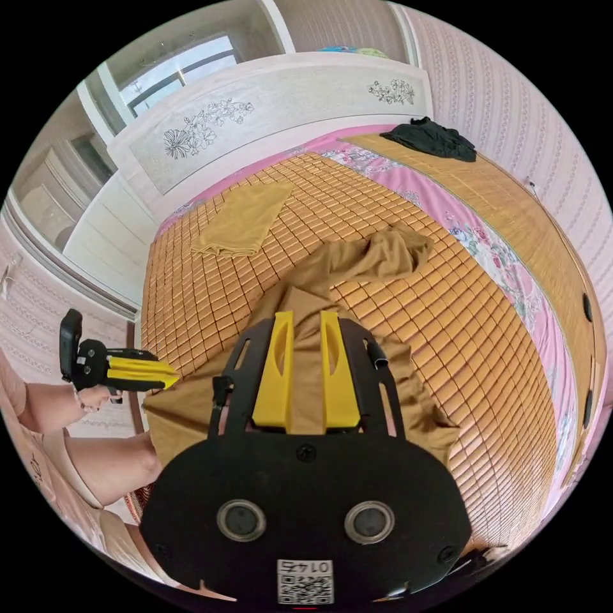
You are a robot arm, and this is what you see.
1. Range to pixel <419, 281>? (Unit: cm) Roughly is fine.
30 cm
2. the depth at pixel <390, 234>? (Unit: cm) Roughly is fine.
34 cm
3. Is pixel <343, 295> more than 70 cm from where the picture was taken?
No
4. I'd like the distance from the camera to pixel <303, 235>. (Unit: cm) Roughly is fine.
38 cm
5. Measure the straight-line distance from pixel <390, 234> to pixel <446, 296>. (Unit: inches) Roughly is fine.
7 in
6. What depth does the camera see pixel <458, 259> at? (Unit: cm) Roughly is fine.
30 cm
